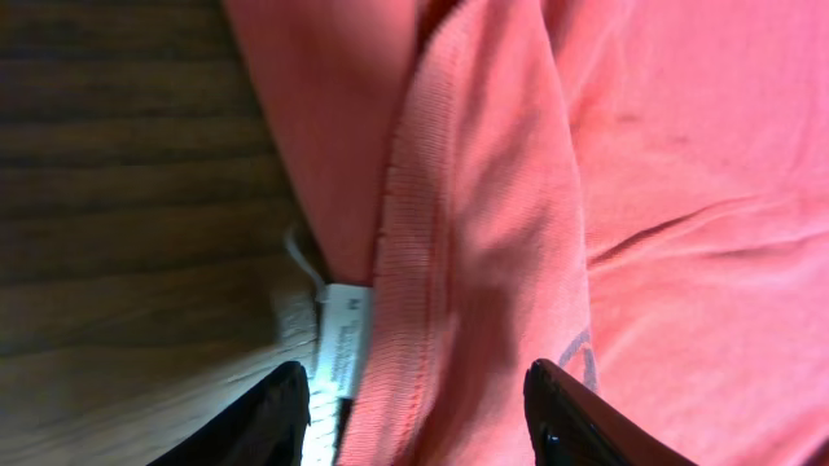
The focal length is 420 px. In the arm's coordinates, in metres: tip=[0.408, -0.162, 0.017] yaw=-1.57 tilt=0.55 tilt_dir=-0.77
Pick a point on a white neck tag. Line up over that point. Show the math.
White neck tag: pixel (346, 311)
Where the gripper would land: (388, 357)
Gap right in the picture ~ -0.010 m
Gap up in the picture ~ 0.013 m
Picture right, in the arm's axes = (cos(yaw), sin(yaw)) = (cos(-1.57), sin(-1.57)) = (0.001, -1.000)
Picture up, in the arm's axes = (-sin(yaw), cos(yaw)) = (1.000, 0.001)
Move = gap right * picture right + gap up * picture up = -0.010 * (0.001, -1.000) + 0.013 * (1.000, 0.001) = (0.013, 0.010) m
New position = tip + move = (0.408, -0.162) + (0.013, 0.010) = (0.421, -0.152) m
Distance to move = sqrt(0.013**2 + 0.010**2) = 0.016 m
Lined up before the move (within 0.02 m)? 0.016 < 0.02, so yes
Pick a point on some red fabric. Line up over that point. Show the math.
Red fabric: pixel (548, 149)
Where the gripper would land: (388, 357)
Gap right in the picture ~ 0.047 m
Gap up in the picture ~ 0.057 m
Picture right, in the arm's axes = (cos(yaw), sin(yaw)) = (cos(-1.57), sin(-1.57)) = (0.001, -1.000)
Picture up, in the arm's axes = (-sin(yaw), cos(yaw)) = (1.000, 0.001)
Move = gap right * picture right + gap up * picture up = 0.047 * (0.001, -1.000) + 0.057 * (1.000, 0.001) = (0.057, -0.047) m
New position = tip + move = (0.408, -0.162) + (0.057, -0.047) = (0.465, -0.209) m
Distance to move = sqrt(0.057**2 + (-0.047)**2) = 0.074 m
Lined up before the move (within 0.02 m)? 0.074 >= 0.02, so no
